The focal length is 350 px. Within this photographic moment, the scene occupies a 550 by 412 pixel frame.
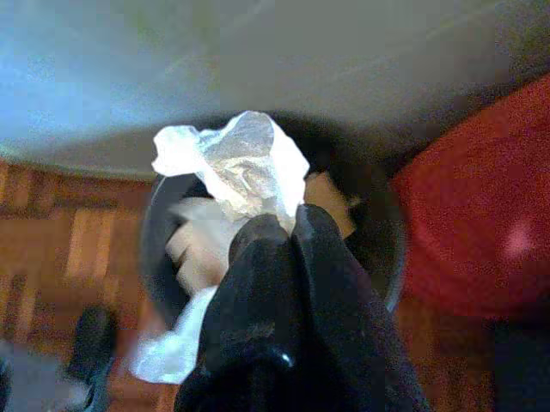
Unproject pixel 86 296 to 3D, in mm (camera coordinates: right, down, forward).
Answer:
(-339, 171, 618)

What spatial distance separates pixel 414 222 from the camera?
38.1 centimetres

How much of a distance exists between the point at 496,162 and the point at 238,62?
0.23 metres

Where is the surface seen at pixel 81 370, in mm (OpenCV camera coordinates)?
(-314, 276, 557)

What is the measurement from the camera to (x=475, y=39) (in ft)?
0.84

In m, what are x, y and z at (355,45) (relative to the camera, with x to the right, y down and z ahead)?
(0.066, -0.126, 0.271)

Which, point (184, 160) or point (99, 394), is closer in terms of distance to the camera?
point (184, 160)

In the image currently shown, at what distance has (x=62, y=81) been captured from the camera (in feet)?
1.18

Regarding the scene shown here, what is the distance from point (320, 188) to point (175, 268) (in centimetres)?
19.7

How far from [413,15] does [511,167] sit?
0.14 metres

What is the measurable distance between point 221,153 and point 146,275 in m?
0.30

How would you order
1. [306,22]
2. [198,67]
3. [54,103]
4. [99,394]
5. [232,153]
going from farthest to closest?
[99,394] > [54,103] > [198,67] > [306,22] > [232,153]

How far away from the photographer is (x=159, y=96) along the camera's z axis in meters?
0.38

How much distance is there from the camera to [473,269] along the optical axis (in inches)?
15.49

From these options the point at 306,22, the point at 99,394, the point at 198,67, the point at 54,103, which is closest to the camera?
the point at 306,22

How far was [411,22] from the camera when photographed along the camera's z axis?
0.24 metres

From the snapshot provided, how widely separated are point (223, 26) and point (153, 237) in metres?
0.24

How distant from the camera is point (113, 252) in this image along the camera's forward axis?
0.63 metres

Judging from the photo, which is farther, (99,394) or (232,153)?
(99,394)

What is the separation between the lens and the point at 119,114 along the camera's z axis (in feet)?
1.36

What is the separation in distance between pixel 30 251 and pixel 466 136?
2.352 ft

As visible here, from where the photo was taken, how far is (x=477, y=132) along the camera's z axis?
0.28 metres

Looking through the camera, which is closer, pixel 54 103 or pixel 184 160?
pixel 184 160
